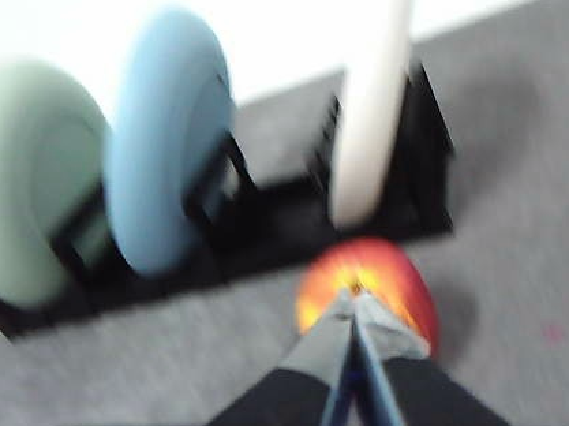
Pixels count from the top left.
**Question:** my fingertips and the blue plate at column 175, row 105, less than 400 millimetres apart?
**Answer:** yep

